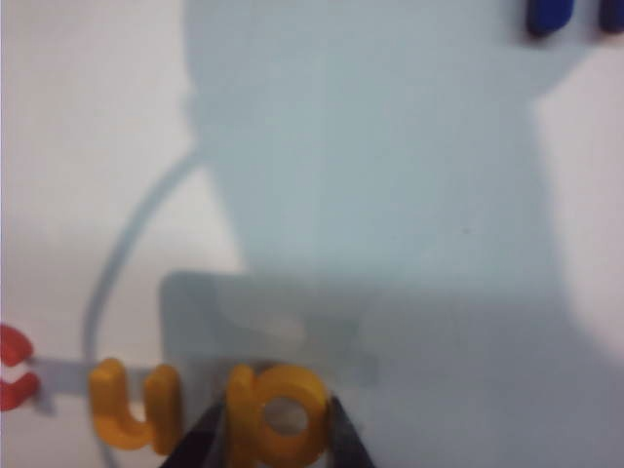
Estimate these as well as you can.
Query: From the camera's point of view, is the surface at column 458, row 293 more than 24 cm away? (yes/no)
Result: no
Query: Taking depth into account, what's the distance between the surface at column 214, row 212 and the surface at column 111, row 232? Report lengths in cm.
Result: 2.7 cm
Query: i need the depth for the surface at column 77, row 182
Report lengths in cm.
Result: 10.6 cm
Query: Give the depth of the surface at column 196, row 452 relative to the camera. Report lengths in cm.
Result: 7.8 cm
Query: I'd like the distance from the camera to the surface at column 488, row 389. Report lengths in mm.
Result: 106 mm
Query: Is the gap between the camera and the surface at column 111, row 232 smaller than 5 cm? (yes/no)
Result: no
